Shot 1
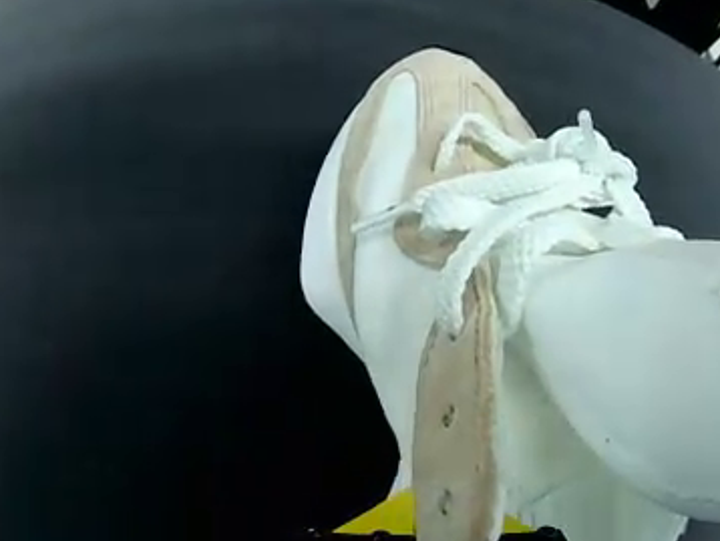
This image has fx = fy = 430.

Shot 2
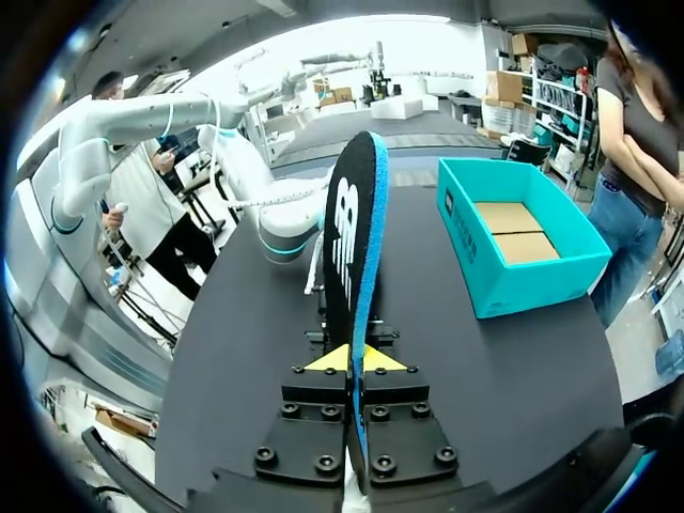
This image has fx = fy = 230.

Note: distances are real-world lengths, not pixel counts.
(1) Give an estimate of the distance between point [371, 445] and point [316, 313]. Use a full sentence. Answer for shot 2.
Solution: Measured point to point, point [371, 445] and point [316, 313] are 37.6 cm apart.
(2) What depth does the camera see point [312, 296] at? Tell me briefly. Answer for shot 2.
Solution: The camera's distance to point [312, 296] comes out to 44.6 cm.
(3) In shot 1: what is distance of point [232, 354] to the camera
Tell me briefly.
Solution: The range from the camera to point [232, 354] is 20.8 cm.
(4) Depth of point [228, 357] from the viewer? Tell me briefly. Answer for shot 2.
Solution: The depth at point [228, 357] is 36.8 cm.
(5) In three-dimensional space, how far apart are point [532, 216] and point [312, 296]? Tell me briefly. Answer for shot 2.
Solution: The distance of point [532, 216] from point [312, 296] is about 63.3 cm.
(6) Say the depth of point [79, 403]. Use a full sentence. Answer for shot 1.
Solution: The estimated depth of point [79, 403] from the camera is 19.1 cm.
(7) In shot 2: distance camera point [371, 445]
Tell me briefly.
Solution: Point [371, 445] lies at roughly 5.1 cm from the camera.
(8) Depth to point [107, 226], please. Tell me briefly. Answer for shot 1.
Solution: The camera sees point [107, 226] at a depth of 22.7 cm.
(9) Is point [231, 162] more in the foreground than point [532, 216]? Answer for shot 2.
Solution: yes
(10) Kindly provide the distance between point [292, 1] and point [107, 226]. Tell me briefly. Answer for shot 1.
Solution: distance from point [292, 1] to point [107, 226] is roughly 23.2 cm
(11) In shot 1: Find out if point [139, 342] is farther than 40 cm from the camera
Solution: no
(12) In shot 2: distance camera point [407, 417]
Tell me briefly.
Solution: Measured from the camera, point [407, 417] is 6.3 cm away.
